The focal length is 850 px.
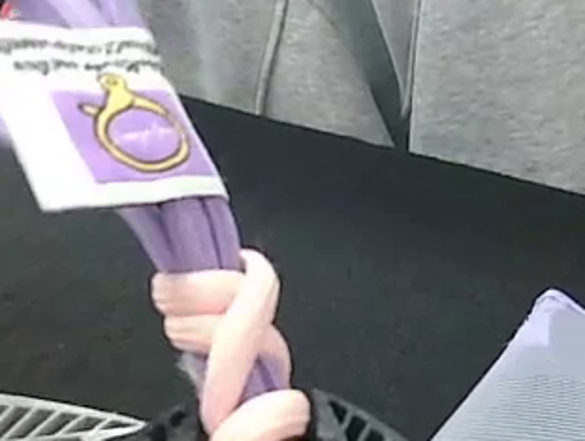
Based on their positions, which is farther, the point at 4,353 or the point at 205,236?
the point at 4,353

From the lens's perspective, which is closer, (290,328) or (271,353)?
(271,353)

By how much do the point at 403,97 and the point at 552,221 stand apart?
0.480 ft

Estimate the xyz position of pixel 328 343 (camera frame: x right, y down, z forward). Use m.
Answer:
(0.015, 0.050, 0.346)

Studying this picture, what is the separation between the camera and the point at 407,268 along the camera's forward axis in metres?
0.384

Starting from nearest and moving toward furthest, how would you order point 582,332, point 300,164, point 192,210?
point 192,210, point 582,332, point 300,164

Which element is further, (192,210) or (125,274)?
(125,274)

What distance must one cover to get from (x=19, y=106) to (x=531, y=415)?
0.244m

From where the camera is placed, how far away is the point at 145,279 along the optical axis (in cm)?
38.8

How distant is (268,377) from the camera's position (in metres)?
0.127

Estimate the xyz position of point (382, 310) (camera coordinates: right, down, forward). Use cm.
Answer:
(3.8, 3.8, 36.1)

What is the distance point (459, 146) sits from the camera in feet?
1.626

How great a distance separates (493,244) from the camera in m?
0.395

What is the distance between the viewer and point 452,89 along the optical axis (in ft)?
1.588

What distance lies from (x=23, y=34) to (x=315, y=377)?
0.230 m

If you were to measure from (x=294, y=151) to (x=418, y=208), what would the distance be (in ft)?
0.293

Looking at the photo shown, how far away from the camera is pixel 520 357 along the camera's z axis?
1.084 ft

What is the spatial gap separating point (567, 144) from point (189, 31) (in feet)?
0.839

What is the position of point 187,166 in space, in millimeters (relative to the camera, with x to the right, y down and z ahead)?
(-15, -8, 124)

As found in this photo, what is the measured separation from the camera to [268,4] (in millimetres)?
527

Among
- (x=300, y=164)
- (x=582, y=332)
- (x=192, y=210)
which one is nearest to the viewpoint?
(x=192, y=210)

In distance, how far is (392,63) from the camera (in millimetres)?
516

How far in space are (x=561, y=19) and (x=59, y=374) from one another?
29.6cm
